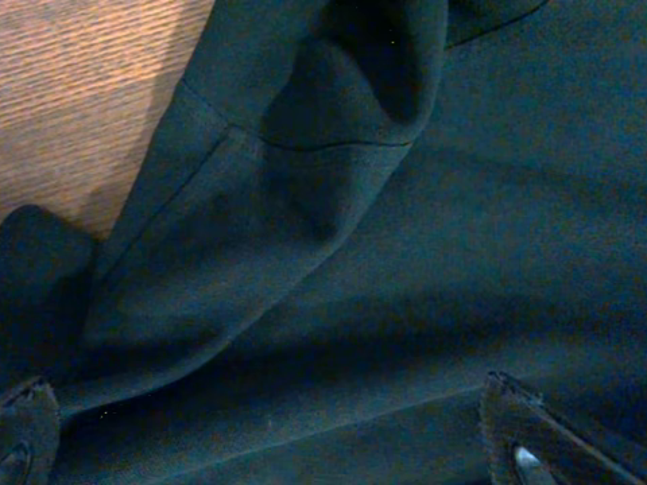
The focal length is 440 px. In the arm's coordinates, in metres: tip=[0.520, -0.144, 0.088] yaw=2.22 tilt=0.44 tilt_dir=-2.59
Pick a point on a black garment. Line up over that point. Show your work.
Black garment: pixel (359, 256)
Going straight down, the gripper lands at: (260, 320)
Error right in the picture ≈ 0.041 m
Error up in the picture ≈ 0.027 m
Picture right, in the arm's axes = (cos(yaw), sin(yaw)) = (cos(2.22), sin(2.22)) = (-0.605, 0.797)
Picture up, in the arm's axes = (-sin(yaw), cos(yaw)) = (-0.797, -0.605)
Move = error right × picture right + error up × picture up = 0.041 × (-0.605, 0.797) + 0.027 × (-0.797, -0.605) = (-0.046, 0.016) m
New position = tip + move = (0.520, -0.144) + (-0.046, 0.016) = (0.474, -0.128) m
Distance to move = √((-0.046)² + 0.016²) = 0.049 m
Lined up to begin with (within 0.02 m)? 0.049 ≥ 0.02, so no
